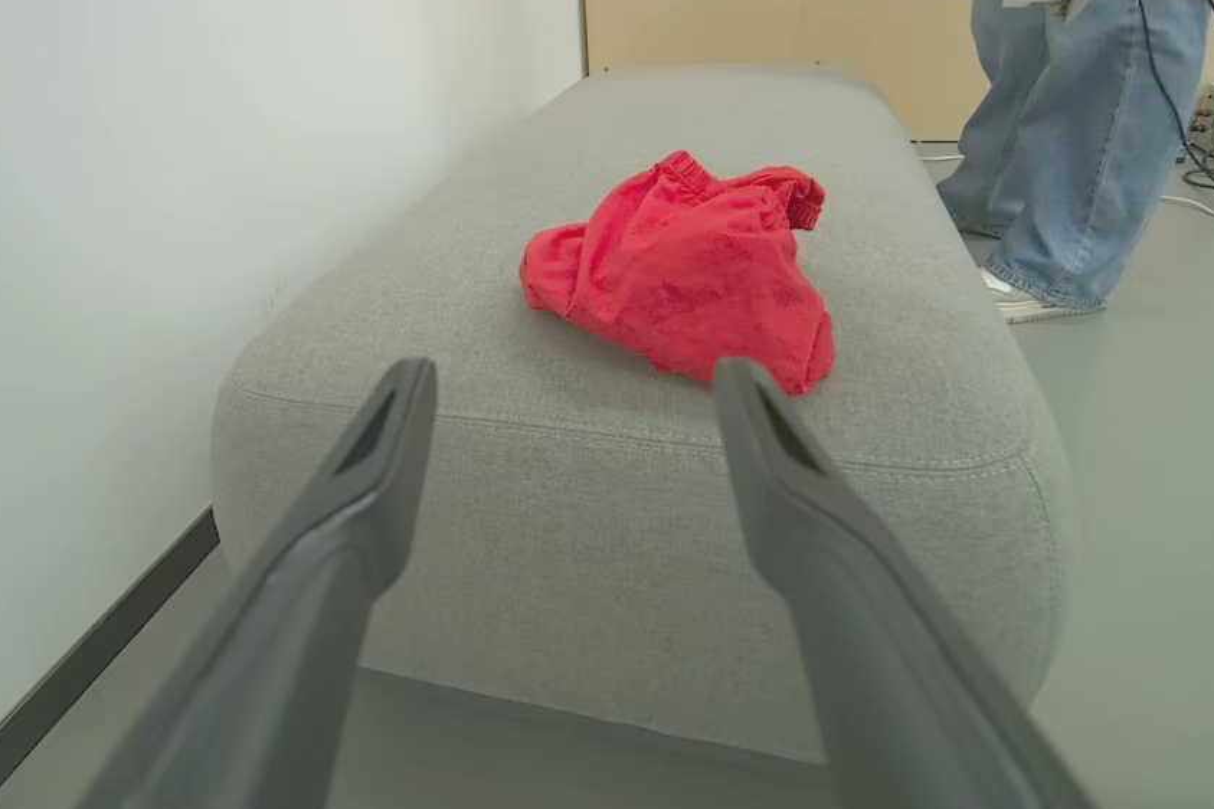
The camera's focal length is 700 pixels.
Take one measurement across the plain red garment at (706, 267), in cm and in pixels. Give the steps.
Actual size ≈ 17.7 cm
Opposite edges: (532, 240), (809, 284)
Size in pixels = √((809 - 532)² + (284 - 240)²) = 280 px
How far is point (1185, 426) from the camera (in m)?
0.898
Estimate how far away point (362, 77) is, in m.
1.002
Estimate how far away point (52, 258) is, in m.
0.612
